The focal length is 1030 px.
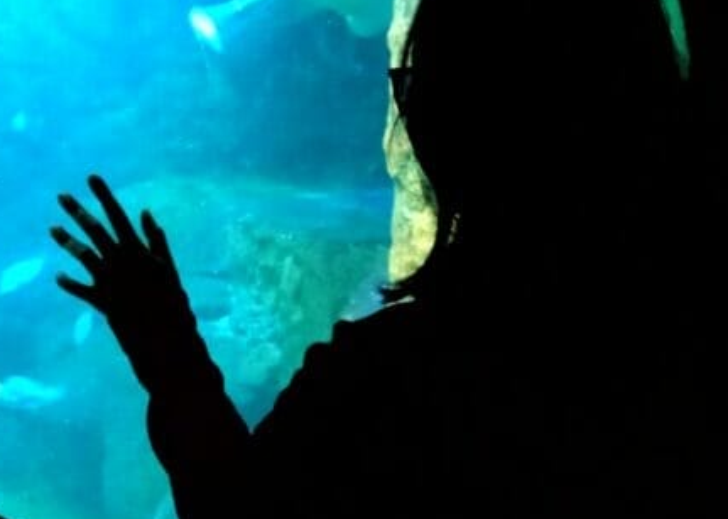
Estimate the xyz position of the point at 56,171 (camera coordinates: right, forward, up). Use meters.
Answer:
(-7.96, 28.41, 2.36)

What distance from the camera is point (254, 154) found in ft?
63.6

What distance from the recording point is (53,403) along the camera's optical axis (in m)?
21.1

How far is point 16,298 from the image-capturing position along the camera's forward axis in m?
23.4

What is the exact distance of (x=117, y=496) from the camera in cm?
1941

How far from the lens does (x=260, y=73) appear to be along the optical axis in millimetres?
19196

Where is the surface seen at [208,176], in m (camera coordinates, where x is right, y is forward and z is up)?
(-2.95, 20.45, 1.61)

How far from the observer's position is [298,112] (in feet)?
61.7

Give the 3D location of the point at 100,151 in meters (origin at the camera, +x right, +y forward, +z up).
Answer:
(-6.05, 25.00, 2.55)

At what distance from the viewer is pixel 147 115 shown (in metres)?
22.1

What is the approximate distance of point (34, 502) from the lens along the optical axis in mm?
20569

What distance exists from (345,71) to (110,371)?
24.1ft

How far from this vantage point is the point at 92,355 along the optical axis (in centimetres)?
2145
